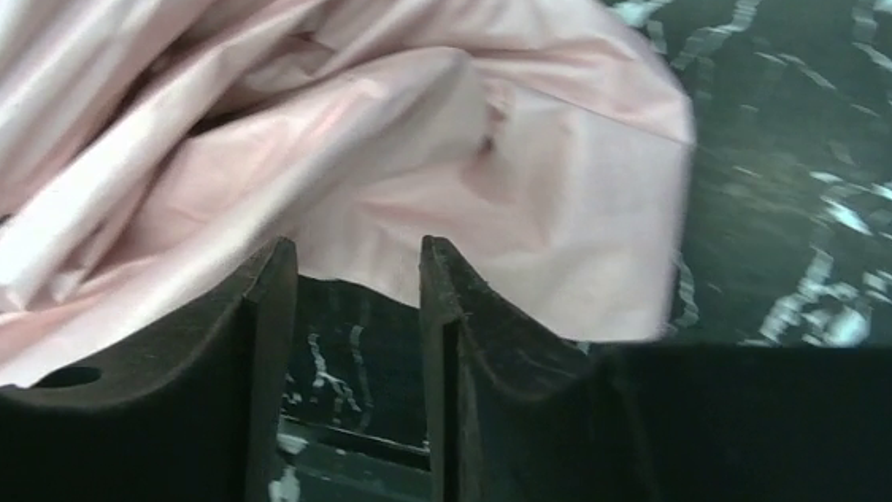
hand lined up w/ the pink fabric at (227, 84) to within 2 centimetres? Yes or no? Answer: No.
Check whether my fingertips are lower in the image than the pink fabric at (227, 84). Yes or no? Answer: Yes.
